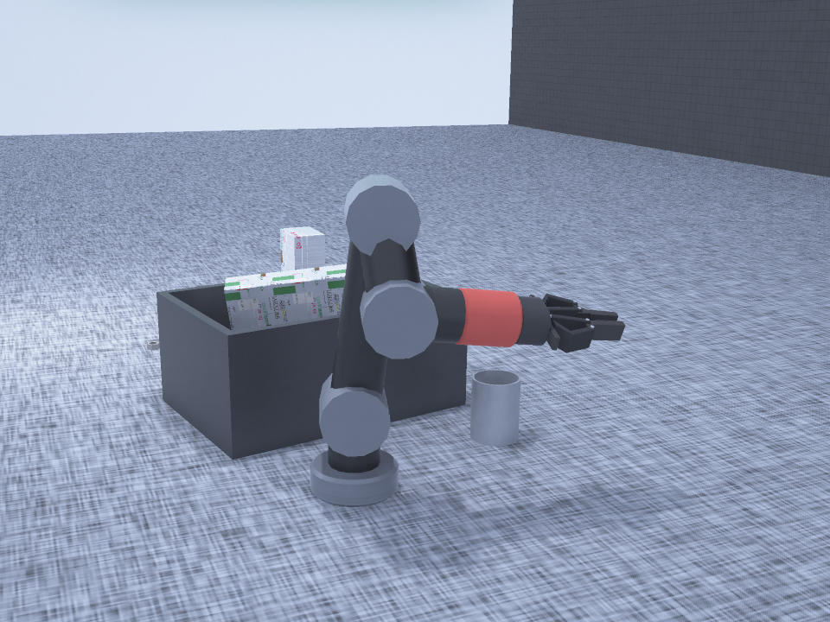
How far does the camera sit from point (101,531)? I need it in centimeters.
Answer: 109 cm
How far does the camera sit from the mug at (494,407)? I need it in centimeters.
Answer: 131 cm
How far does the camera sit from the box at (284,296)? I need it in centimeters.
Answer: 138 cm
